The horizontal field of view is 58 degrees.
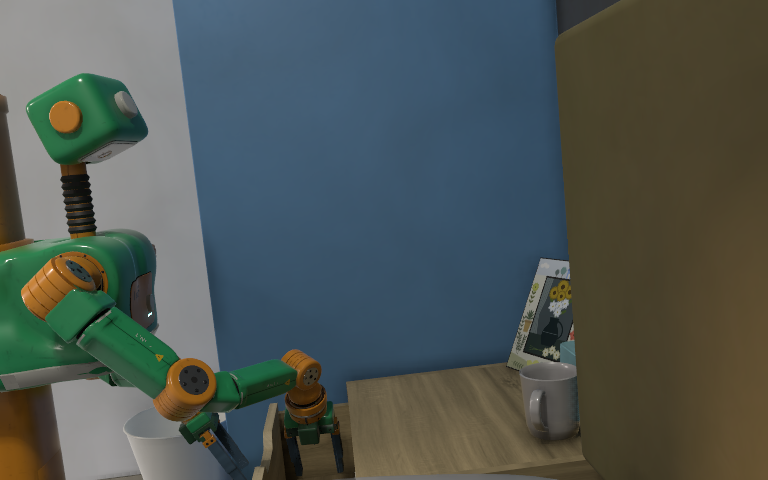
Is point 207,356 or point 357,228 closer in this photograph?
point 357,228

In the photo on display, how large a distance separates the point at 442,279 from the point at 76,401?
3.744 feet

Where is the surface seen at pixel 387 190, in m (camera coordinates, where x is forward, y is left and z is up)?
(1.420, -0.007, 0.101)

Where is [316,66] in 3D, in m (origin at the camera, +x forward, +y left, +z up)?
(1.382, 0.134, 0.344)

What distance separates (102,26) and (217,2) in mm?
639

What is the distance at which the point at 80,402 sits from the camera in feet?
6.325

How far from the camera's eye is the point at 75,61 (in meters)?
1.833

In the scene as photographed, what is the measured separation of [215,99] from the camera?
137.3 cm

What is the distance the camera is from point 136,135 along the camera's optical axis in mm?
1123

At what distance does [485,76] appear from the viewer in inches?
55.59

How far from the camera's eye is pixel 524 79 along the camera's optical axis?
1.419 m

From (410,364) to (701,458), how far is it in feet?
2.944

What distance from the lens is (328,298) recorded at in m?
1.433

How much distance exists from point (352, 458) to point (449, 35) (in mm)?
871

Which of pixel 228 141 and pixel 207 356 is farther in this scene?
pixel 207 356

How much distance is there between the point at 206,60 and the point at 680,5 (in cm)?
101.3

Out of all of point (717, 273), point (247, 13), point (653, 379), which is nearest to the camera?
point (717, 273)

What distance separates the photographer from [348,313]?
1.440 meters

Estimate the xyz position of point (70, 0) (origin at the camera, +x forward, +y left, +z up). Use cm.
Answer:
(181.6, 81.6, 62.3)

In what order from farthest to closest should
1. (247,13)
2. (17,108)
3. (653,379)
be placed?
(17,108) → (247,13) → (653,379)

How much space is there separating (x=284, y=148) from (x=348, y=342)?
1.371ft

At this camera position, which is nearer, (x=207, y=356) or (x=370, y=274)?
(x=370, y=274)

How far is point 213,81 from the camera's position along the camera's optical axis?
1.369 meters
